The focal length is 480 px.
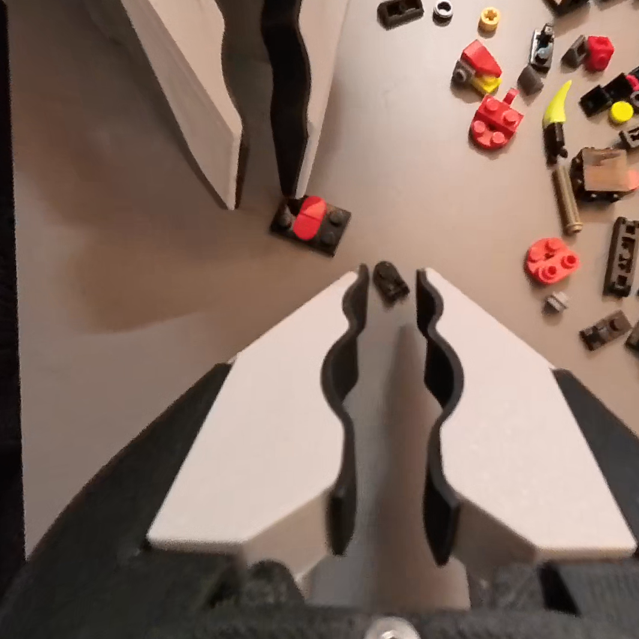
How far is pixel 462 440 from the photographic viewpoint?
7.6 centimetres

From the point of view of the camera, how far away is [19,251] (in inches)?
7.17

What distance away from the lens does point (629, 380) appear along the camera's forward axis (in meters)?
0.15

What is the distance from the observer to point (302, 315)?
0.363ft

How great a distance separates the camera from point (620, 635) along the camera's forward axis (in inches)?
1.84

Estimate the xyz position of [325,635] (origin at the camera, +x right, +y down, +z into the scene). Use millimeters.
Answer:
(1, 33, 52)

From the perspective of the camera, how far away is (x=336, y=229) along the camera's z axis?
16.9 cm

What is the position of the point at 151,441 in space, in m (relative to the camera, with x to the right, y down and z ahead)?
(-0.026, 0.020, 0.084)

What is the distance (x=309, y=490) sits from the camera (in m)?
0.07

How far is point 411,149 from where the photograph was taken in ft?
0.57

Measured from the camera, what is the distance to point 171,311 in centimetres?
17.4
